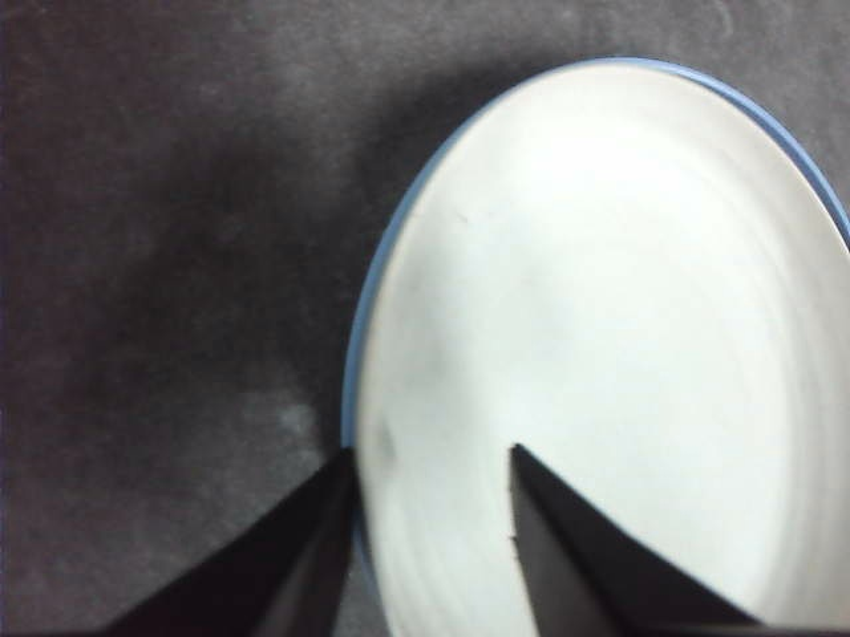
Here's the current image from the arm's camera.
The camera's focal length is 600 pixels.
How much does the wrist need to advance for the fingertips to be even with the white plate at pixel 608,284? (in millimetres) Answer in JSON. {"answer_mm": 76}
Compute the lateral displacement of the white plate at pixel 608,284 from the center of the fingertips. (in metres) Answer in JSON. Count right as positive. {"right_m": 0.05}
